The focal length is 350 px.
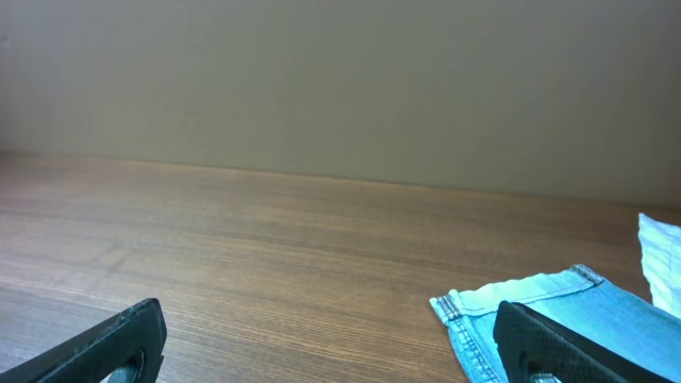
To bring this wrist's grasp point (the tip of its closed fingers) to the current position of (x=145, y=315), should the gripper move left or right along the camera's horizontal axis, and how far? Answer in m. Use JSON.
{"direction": "left", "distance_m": 0.047}

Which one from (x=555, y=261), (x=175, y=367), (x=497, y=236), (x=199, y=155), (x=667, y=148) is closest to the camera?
(x=175, y=367)

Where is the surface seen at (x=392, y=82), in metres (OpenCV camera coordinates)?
(0.088, -0.174, 0.556)

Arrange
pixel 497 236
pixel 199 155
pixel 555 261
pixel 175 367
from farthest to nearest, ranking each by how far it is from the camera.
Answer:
pixel 199 155 → pixel 497 236 → pixel 555 261 → pixel 175 367

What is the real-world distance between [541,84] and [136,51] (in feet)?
2.270

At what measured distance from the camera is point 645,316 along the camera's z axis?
0.334 meters

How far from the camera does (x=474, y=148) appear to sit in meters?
0.574

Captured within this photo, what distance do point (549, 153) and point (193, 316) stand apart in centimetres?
56.0

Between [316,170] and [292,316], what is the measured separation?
356mm

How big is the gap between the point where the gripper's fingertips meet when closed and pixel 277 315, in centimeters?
27.4

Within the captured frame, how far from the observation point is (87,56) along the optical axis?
0.661 meters

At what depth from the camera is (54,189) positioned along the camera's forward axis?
61.7 centimetres

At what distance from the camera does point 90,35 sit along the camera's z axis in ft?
2.097

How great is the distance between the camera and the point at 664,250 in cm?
43.1

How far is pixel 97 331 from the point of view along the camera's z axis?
71 millimetres

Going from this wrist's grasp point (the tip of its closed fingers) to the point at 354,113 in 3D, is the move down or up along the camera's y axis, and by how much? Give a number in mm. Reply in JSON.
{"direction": "up", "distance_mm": 167}

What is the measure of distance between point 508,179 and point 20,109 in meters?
1.020

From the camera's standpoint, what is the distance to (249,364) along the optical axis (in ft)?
0.971

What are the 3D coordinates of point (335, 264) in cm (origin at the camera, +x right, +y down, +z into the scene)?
(-0.2, 9.0, 42.1)

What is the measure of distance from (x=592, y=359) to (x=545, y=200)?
586 mm

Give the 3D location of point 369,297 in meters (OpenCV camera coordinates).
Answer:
(0.035, 0.114, 0.369)

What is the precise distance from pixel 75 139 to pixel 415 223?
2.506ft

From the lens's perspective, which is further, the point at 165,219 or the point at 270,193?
the point at 270,193

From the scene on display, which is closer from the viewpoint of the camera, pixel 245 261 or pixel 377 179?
pixel 245 261

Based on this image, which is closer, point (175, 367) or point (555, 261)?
point (175, 367)

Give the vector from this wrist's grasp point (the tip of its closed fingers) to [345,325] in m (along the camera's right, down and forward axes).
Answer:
(0.008, 0.096, 0.240)

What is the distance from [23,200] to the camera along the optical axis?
57.8 centimetres
